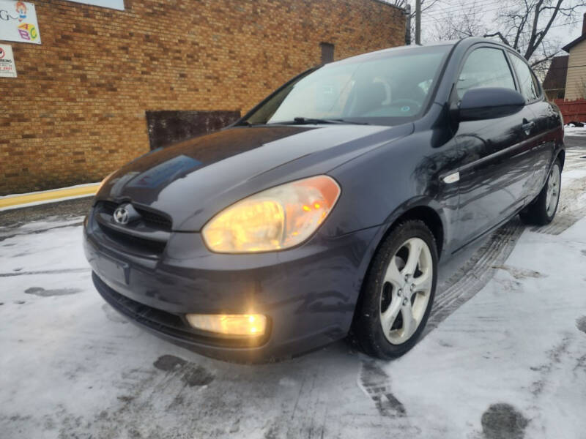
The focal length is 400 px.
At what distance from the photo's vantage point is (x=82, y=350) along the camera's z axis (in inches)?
78.2

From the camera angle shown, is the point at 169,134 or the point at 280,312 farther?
the point at 169,134

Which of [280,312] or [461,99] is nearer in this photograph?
[280,312]

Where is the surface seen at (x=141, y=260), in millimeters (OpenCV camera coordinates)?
(-568, 152, 1497)

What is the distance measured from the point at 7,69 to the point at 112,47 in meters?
1.71

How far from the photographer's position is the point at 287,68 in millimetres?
10320

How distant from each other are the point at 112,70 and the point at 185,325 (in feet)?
23.5

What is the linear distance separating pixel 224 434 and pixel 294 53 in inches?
405

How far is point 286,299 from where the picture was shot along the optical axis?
4.47ft

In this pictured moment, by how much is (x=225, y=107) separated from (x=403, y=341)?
827 cm

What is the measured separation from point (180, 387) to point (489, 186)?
1.97m

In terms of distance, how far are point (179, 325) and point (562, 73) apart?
148 feet

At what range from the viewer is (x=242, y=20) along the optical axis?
29.6ft

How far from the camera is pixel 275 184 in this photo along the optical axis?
4.82ft

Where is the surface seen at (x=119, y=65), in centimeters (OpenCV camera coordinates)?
(-317, -282, 733)

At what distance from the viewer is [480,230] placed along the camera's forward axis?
95.2 inches

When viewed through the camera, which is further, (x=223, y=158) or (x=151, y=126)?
(x=151, y=126)

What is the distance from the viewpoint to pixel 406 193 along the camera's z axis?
5.49ft

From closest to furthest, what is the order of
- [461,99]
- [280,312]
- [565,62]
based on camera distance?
[280,312] → [461,99] → [565,62]

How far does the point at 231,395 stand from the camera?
1.64 m

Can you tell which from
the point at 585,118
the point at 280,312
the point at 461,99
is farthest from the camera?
the point at 585,118

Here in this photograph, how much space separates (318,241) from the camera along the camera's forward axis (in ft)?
4.55

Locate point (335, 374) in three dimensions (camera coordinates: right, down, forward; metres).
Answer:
(0.19, 0.68, 1.75)
